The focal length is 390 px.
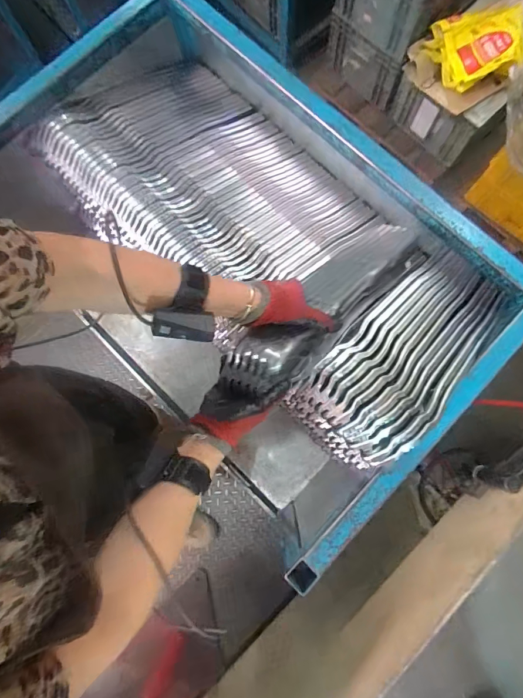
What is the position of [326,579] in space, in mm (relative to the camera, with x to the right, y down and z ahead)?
(191, 666, 1128)

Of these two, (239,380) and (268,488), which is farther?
(268,488)

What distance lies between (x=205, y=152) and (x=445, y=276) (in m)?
0.553

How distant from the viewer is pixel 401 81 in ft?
5.185

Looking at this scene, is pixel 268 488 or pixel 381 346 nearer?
pixel 381 346

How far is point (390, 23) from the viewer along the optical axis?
145.0cm

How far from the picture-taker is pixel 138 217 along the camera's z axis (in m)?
0.745

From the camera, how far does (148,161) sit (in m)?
0.790

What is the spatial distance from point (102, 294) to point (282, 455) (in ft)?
2.256

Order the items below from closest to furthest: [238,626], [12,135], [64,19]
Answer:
[12,135] < [238,626] < [64,19]

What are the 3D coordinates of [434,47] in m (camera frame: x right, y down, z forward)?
(0.674, -1.171, 1.459)

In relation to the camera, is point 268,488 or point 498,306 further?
point 268,488

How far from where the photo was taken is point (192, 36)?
828 millimetres

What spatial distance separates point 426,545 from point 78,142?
101.4 centimetres

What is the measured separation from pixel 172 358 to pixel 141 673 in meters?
0.991

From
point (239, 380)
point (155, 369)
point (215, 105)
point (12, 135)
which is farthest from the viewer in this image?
point (155, 369)

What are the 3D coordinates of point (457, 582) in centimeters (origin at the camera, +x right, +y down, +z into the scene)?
(28.7, 33.8, 56.0)

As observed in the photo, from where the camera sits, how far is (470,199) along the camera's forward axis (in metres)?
1.718

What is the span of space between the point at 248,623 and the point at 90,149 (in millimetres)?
1358

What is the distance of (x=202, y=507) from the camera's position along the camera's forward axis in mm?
1290

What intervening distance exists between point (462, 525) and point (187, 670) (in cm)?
106.6

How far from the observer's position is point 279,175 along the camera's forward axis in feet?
2.787

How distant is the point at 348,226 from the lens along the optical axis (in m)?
0.818
